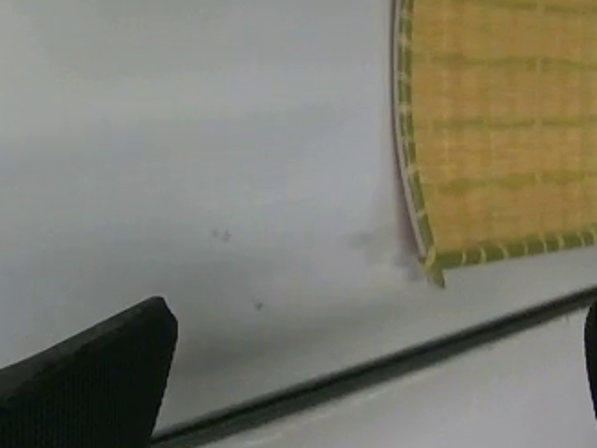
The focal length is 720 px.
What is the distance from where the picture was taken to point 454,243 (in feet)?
1.275

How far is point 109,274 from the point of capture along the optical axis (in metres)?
0.316

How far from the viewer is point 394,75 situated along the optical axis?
1.201 feet

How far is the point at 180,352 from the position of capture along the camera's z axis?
1.096 ft

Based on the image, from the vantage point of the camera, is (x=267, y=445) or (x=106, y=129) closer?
(x=106, y=129)

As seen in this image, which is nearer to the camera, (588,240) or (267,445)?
(267,445)

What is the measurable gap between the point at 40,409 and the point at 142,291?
227 mm

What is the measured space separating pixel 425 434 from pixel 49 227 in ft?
0.750

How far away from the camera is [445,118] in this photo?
38.3 cm

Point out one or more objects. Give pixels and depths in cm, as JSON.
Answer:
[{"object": "mat", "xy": [534, 77], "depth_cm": 40.8}]

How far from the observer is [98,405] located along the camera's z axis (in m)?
0.117

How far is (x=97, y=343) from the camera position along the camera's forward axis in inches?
4.66

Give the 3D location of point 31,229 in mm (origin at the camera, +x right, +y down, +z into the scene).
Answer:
(-105, 2, 301)

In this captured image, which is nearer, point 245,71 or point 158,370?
point 158,370

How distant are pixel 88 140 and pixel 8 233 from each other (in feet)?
0.156

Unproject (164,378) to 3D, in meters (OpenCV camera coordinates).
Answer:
(-0.026, 0.030, 0.144)

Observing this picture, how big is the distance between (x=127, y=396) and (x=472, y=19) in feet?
1.041

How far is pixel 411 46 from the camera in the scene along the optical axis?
0.367 m
